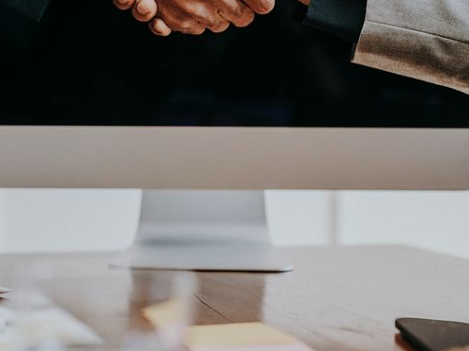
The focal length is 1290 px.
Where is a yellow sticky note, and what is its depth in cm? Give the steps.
Pixel: (235, 335)
Edge pixels: (188, 335), (294, 338)
Span in the image = √((294 - 188)² + (338 - 335)²) = 106 px
True span ≈ 7.1 cm
Depth = focal length × true span / span in the image = 1290 × 7.1 / 106 = 86.4 cm
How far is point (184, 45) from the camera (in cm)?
124.9
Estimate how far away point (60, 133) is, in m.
1.231
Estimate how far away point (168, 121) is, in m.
1.236
